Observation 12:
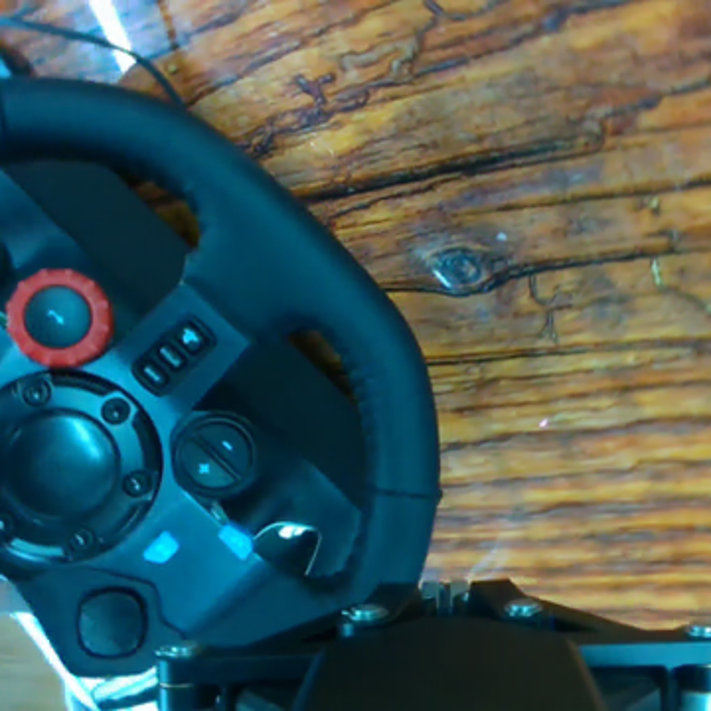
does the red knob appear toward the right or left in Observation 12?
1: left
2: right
1
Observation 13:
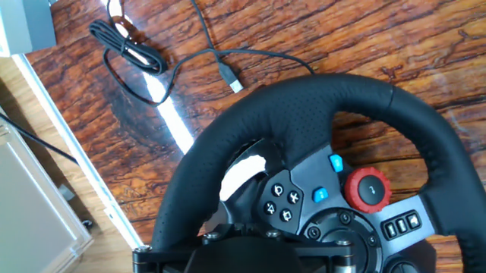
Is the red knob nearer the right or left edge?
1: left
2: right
2
